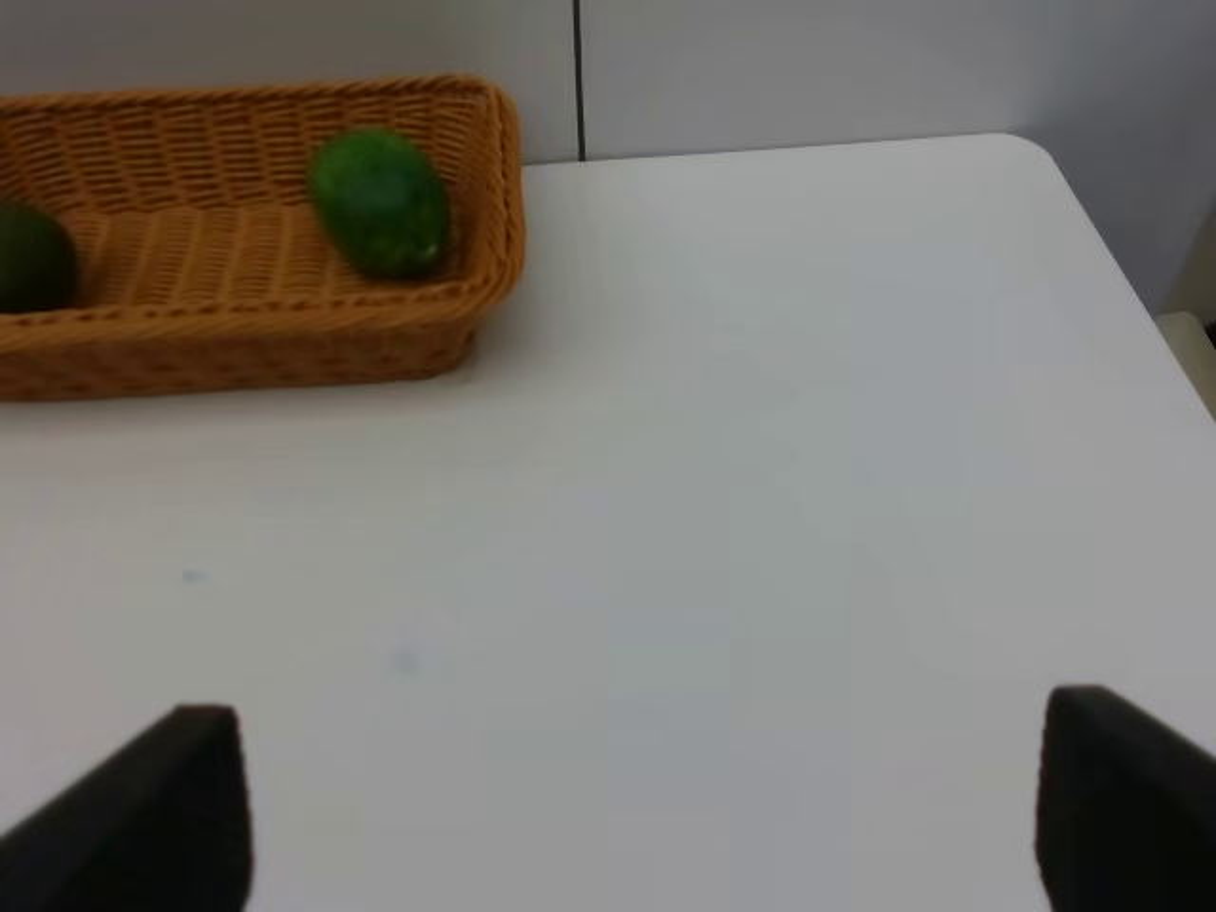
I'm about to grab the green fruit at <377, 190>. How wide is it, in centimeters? 6.1 cm.
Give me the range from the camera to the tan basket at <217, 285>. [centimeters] 58.8 cm.
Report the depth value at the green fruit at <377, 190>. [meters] 0.559 m.
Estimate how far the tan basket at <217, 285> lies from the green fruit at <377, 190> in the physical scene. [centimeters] 10.1 cm.
